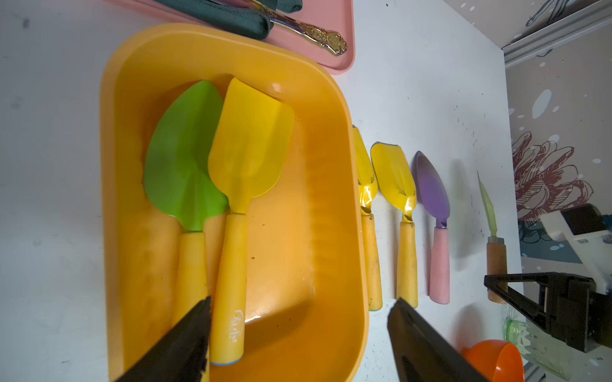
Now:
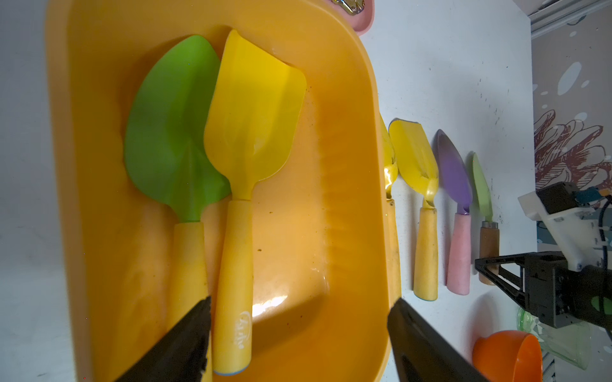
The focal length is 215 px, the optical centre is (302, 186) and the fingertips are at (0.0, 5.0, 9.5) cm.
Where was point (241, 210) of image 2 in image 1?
[237, 222]
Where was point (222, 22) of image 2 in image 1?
[226, 71]
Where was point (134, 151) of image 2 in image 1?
[151, 173]
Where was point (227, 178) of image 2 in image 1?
[226, 195]
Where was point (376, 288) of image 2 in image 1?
[353, 292]
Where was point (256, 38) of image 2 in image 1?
[252, 82]
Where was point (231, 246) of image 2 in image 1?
[228, 253]
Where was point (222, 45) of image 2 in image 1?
[225, 89]
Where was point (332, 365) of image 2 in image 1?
[315, 363]
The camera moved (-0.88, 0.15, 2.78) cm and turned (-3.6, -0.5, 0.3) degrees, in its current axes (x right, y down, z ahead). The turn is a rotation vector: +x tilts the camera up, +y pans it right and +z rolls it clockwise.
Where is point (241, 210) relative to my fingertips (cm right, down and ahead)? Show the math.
Same point in image 1: (237, 222)
Lens distortion: small
Corrected for the turn = (237, 222) rotated by (3.6, 0.5, -0.3) degrees = (240, 208)
Shift in y = 208 - 210 = -2 px, too small to triangulate
Estimated depth ≈ 14.9 cm
Right of the camera ≈ -4.2 cm
Down from the camera ≈ 1.5 cm
Offset = (right, down, depth) - fingertips = (-4.2, 1.5, 14.9) - (0.0, 5.0, 9.5) = (-4.2, -3.5, 5.4) cm
Between the fingers? no
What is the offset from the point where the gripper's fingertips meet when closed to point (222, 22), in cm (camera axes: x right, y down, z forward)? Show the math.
Same point in image 1: (226, 71)
Lens distortion: small
Corrected for the turn = (226, 71) rotated by (3.6, 0.5, -0.3) degrees = (225, 54)
Shift in y = 54 - 22 = 32 px
Pixels from centre = 54 - 186 = -132 px
Depth = (focal length * move down - pixels from centre * move ahead) / shift = (215 * 0.15 - (-132) * 2.78) / 32 = (32.25 - (-366.96)) / 32 = 399.21 / 32 = 12.5 cm
Right of the camera ≈ -4.6 cm
Down from the camera ≈ -9.0 cm
Offset = (right, down, depth) - fingertips = (-4.6, -9.0, 12.5) - (0.0, 5.0, 9.5) = (-4.6, -14.0, 3.0) cm
Between the fingers? no
